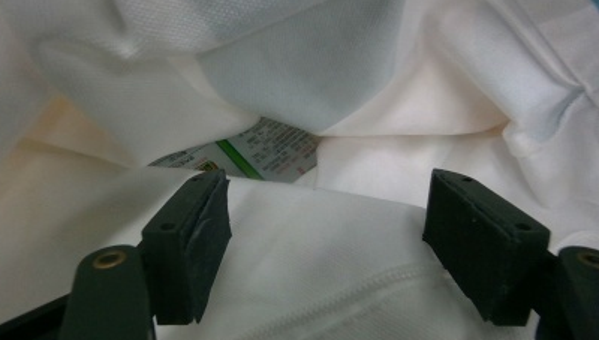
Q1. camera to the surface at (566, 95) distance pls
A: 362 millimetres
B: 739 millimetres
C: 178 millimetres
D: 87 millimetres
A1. C: 178 millimetres

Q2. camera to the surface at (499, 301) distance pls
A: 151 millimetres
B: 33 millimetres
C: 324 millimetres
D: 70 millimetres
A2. D: 70 millimetres

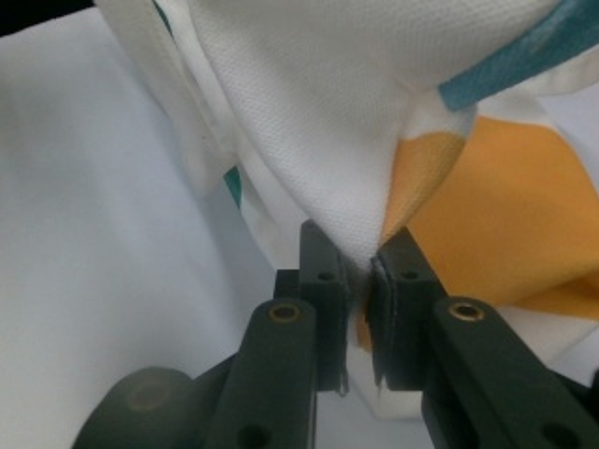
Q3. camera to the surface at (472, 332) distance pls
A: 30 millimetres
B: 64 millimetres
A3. B: 64 millimetres

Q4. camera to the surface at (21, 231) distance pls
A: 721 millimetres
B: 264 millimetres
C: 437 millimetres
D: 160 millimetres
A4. B: 264 millimetres

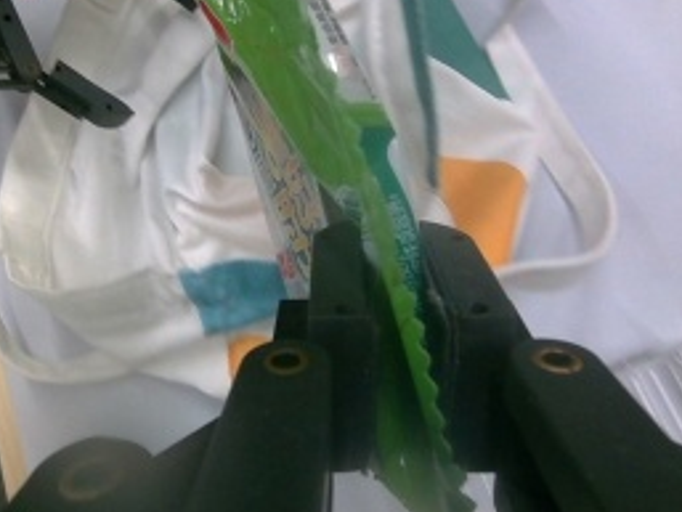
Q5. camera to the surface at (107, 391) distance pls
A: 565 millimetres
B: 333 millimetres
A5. B: 333 millimetres

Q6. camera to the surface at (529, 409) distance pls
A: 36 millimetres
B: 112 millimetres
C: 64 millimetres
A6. C: 64 millimetres

